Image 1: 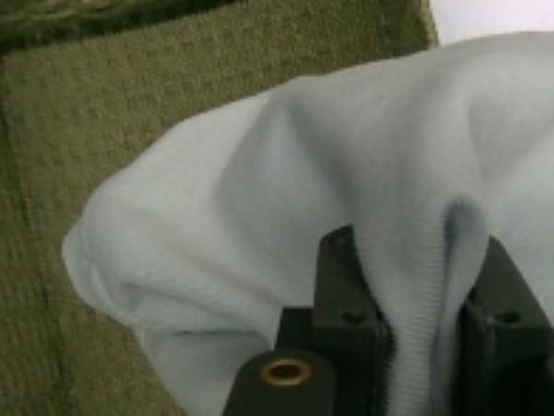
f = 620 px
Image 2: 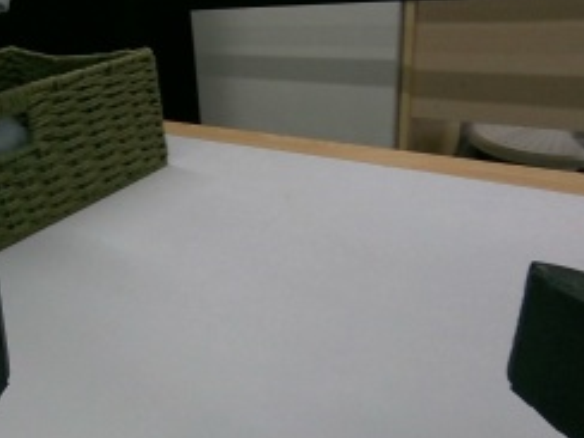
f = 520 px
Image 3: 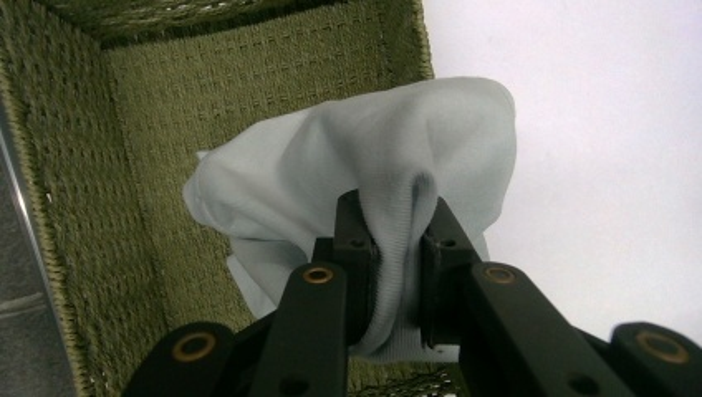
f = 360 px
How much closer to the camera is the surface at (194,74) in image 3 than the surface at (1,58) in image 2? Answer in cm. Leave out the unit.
28.4
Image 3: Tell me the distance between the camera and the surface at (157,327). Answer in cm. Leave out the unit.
31.3
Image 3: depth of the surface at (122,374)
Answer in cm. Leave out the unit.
25.5
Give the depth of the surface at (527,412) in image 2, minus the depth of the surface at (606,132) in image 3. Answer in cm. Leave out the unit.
-10.0
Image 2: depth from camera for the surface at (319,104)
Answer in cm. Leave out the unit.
168.1
